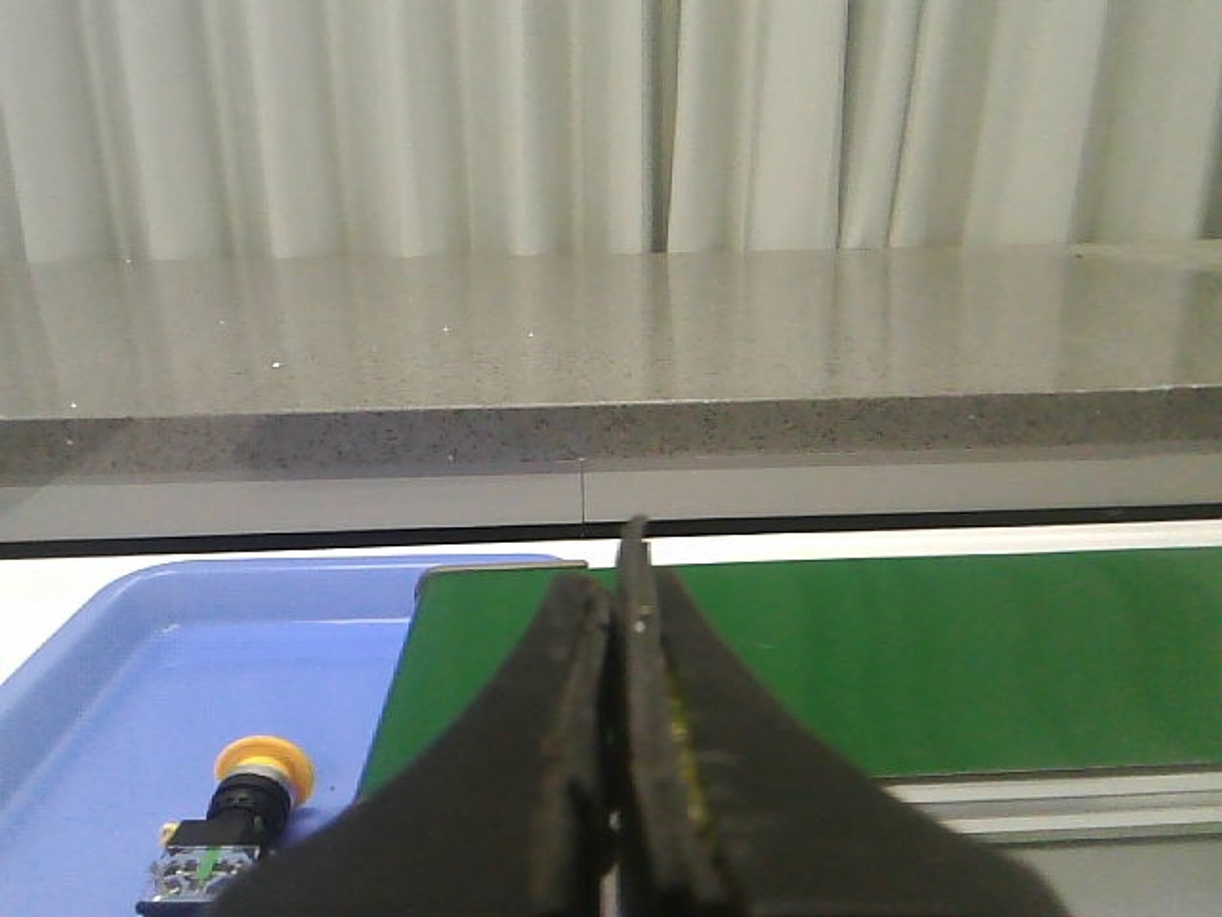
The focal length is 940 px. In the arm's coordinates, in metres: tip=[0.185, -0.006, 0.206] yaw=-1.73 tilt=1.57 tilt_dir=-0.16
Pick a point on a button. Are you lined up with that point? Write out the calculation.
Button: at (251, 789)
Going straight down, the gripper lands: below the picture
Gap right in the picture ≈ -0.127 m
Gap up in the picture ≈ 0.187 m
Picture right, in the arm's axes = (cos(yaw), sin(yaw)) = (cos(-1.73), sin(-1.73)) = (-0.159, -0.987)
Picture up, in the arm's axes = (-sin(yaw), cos(yaw)) = (0.987, -0.159)
Move = gap right · picture right + gap up · picture up = -0.127 · (-0.159, -0.987) + 0.187 · (0.987, -0.159) = (0.205, 0.096) m
Target = tip + move = (0.185, -0.006) + (0.205, 0.096) = (0.390, 0.090) m
Length of the move = √(0.205² + 0.096²) = 0.226 m
Lined up (within 0.02 m)? 0.226 ≥ 0.02, so no
